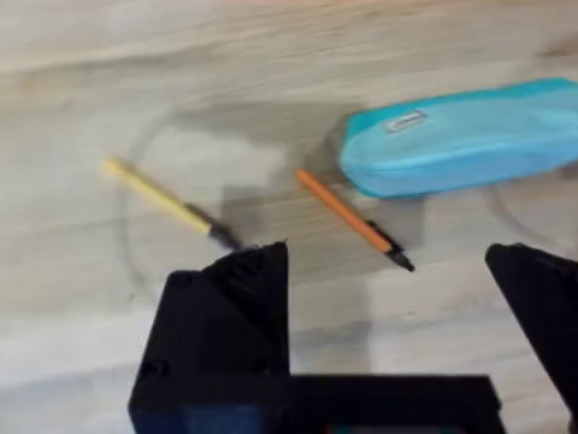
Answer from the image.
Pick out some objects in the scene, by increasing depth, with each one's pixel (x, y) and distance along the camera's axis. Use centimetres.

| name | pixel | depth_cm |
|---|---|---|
| yellow pen | [135, 180] | 39.6 |
| orange pen | [370, 232] | 41.1 |

